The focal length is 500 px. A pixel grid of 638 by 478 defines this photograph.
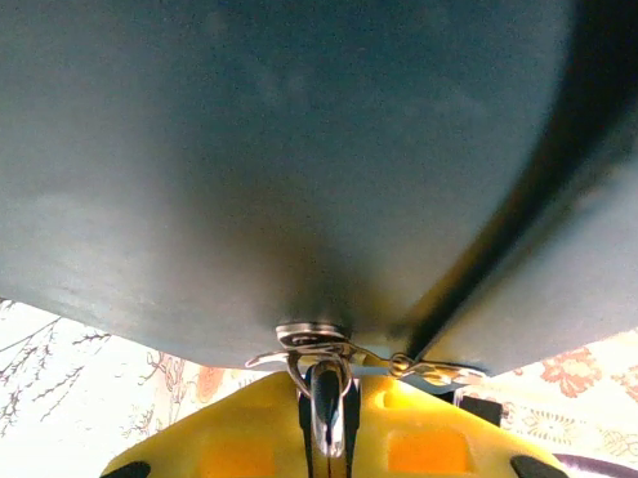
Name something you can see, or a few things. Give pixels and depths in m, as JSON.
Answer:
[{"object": "key", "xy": [330, 424], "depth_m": 0.070}]

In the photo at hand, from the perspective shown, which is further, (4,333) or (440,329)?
(4,333)

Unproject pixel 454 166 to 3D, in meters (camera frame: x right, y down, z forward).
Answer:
(0.012, -0.006, 0.043)

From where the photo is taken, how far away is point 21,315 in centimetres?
10.5

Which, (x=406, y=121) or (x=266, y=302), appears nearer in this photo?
(x=406, y=121)

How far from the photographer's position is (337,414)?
7.1cm

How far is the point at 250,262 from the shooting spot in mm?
63

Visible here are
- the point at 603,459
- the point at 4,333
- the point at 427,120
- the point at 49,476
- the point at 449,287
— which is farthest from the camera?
the point at 603,459

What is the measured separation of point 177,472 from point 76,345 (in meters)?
0.076

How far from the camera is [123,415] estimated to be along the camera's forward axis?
158mm

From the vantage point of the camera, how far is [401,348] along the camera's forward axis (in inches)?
3.38

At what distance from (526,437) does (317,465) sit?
1.928 feet

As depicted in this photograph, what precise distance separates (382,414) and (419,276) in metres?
0.027

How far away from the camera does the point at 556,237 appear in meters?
0.049

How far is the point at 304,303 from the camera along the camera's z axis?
0.072 meters

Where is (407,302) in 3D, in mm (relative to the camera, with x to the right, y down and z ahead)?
(12, 8, 68)

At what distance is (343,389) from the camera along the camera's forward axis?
7.3cm

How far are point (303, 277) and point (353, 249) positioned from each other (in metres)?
0.011
